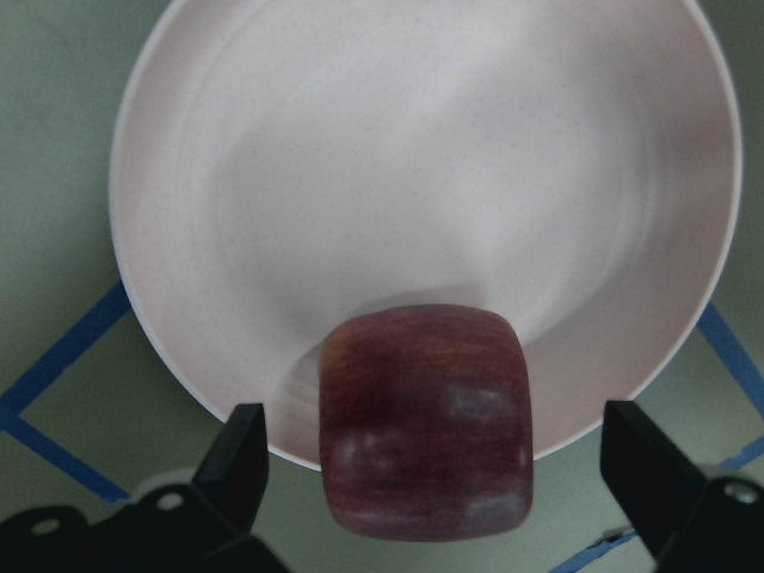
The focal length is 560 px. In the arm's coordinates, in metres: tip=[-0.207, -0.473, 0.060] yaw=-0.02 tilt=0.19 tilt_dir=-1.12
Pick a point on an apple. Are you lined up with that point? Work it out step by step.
Apple: pixel (424, 436)
Where the gripper would land: (432, 420)
Error right in the picture ≈ -0.003 m
Error up in the picture ≈ 0.001 m
Picture right, in the arm's axes = (cos(yaw), sin(yaw)) = (cos(-0.02), sin(-0.02)) = (1.000, -0.020)
Picture up, in the arm's axes = (-sin(yaw), cos(yaw)) = (0.020, 1.000)
Move = error right × picture right + error up × picture up = -0.003 × (1.000, -0.020) + 0.001 × (0.020, 1.000) = (-0.003, 0.001) m
Target = tip + move = (-0.207, -0.473) + (-0.003, 0.001) = (-0.210, -0.472) m
Distance to move = √((-0.003)² + 0.001²) = 0.003 m
Lined up (within 0.02 m)? 0.003 < 0.02, so yes
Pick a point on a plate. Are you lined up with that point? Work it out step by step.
Plate: pixel (418, 179)
Where the gripper would land: (432, 420)
Error right in the picture ≈ 0.003 m
Error up in the picture ≈ 0.057 m
Picture right, in the arm's axes = (cos(yaw), sin(yaw)) = (cos(-0.02), sin(-0.02)) = (1.000, -0.020)
Picture up, in the arm's axes = (-sin(yaw), cos(yaw)) = (0.020, 1.000)
Move = error right × picture right + error up × picture up = 0.003 × (1.000, -0.020) + 0.057 × (0.020, 1.000) = (0.004, 0.057) m
Target = tip + move = (-0.207, -0.473) + (0.004, 0.057) = (-0.203, -0.416) m
Distance to move = √(0.004² + 0.057²) = 0.057 m
Lined up (within 0.02 m)? 0.057 ≥ 0.02, so no
